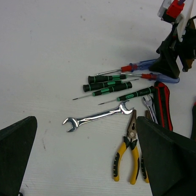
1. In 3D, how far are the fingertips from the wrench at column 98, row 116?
9.2 inches.
